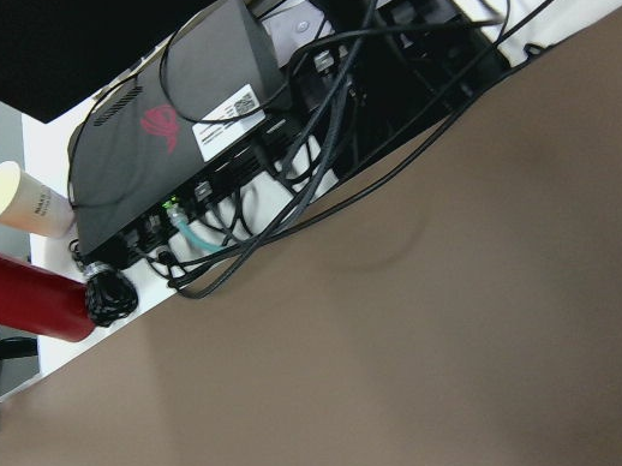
estimated depth of the spot at pixel (334, 363): 36 cm
distance from the spot at pixel (532, 117) to the spot at pixel (414, 294): 14 cm
farther object (the spot at pixel (285, 384) | the spot at pixel (12, 187)): the spot at pixel (12, 187)
measured distance the spot at pixel (334, 363) to the spot at pixel (285, 384): 4 cm
measured depth of the spot at pixel (414, 294): 35 cm
the spot at pixel (119, 374) camera distance: 44 cm
the spot at pixel (54, 106) camera distance: 51 cm
